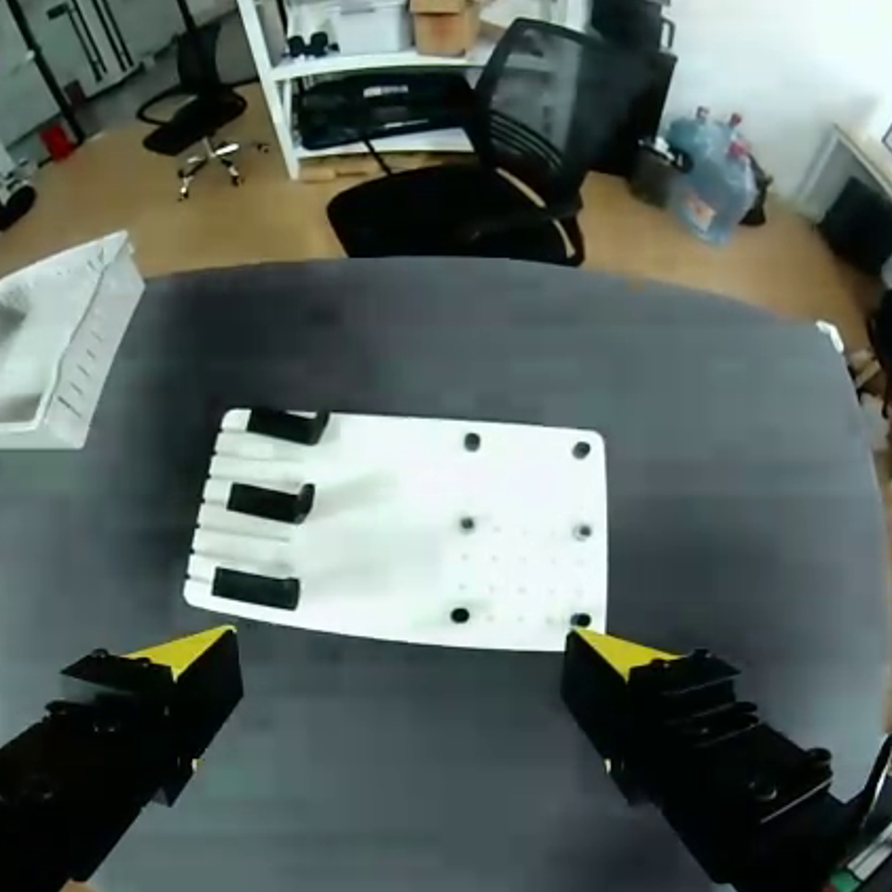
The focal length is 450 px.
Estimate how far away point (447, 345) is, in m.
0.36
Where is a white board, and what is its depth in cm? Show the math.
Location: (425, 527)
Edge pixels: (393, 638), (406, 419)
Span in the image = √((406 − 393)² + (638 − 419)²) = 219 px
Real span ≈ 15.6 cm
Distance = focal length × real span ÷ span in the image = 450 × 15.6 ÷ 219 = 32.1 cm
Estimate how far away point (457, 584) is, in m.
0.29
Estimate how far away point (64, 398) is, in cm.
31.4
